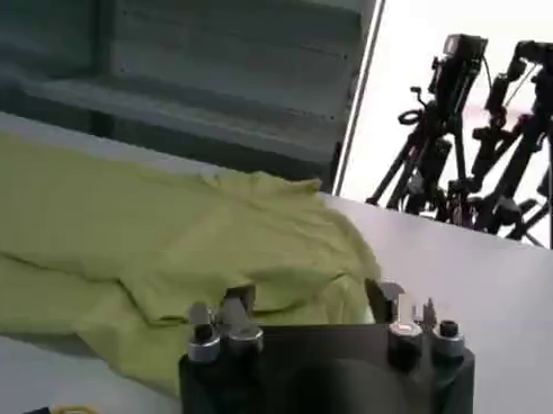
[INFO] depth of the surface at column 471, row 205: 1013 mm
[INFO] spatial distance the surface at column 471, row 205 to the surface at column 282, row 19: 808 mm
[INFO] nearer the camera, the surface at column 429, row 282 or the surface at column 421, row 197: the surface at column 429, row 282
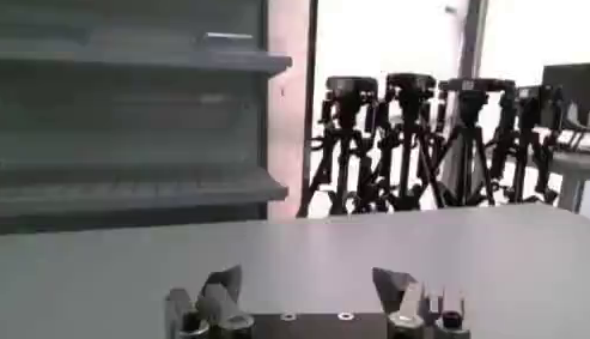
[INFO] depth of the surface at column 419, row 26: 1824 mm
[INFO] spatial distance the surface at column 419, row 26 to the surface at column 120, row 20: 1270 mm
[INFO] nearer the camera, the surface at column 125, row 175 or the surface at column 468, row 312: the surface at column 468, row 312
